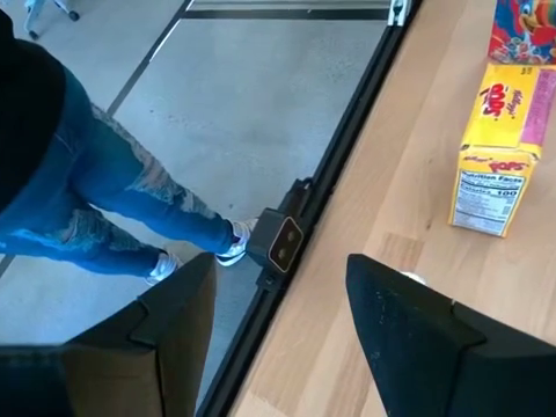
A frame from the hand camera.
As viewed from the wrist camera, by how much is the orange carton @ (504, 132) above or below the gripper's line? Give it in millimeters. up by 19 mm
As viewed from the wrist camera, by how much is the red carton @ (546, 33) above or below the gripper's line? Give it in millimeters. up by 82 mm
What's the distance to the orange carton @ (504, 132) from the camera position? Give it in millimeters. 220 mm
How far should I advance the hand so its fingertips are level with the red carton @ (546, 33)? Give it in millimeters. 258 mm
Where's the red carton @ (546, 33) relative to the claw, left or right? right
